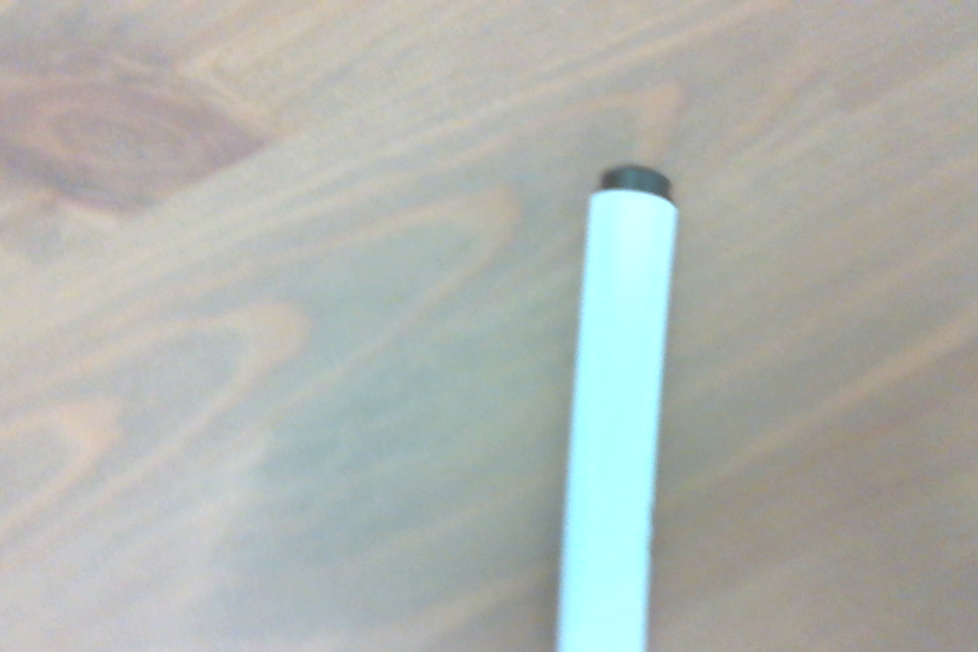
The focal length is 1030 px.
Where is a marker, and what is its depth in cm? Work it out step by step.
Location: (614, 477)
Edge pixels: (566, 488), (654, 494)
Apparent size = √((654 − 566)² + (494 − 488)²) = 88 px
Physical size ≈ 1.5 cm
Depth = focal length × physical size / apparent size = 1030 × 1.5 / 88 = 17.6 cm
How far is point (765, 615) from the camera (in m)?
0.187
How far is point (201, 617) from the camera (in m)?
0.189
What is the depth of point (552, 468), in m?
0.190
